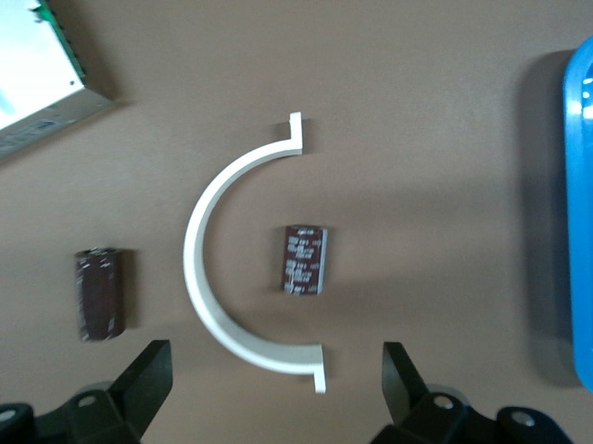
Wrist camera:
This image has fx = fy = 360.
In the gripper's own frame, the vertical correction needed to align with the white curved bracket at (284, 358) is 4 centimeters down.
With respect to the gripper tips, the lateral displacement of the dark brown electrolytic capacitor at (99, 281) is 13 centimeters to the left.
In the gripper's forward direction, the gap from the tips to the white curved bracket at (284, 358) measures 10 centimeters.
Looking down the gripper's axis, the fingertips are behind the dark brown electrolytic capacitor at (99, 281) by 9 centimeters.
